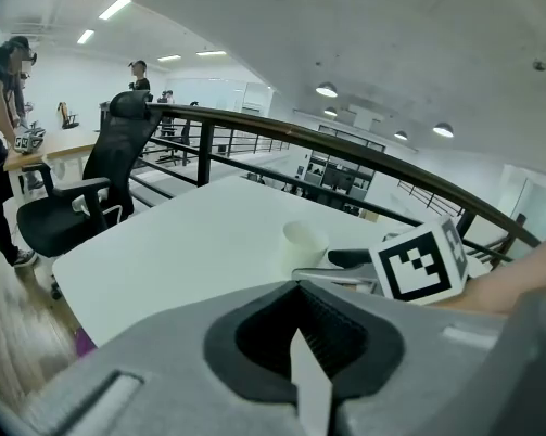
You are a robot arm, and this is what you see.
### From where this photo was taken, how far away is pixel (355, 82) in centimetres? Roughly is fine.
354 cm.

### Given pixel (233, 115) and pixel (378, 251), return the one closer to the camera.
Pixel (378, 251).

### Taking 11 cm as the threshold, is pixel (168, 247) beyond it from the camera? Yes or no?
Yes.

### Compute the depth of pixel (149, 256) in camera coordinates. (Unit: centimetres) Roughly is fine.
25 cm.

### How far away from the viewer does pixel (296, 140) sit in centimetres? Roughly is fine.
62 cm.

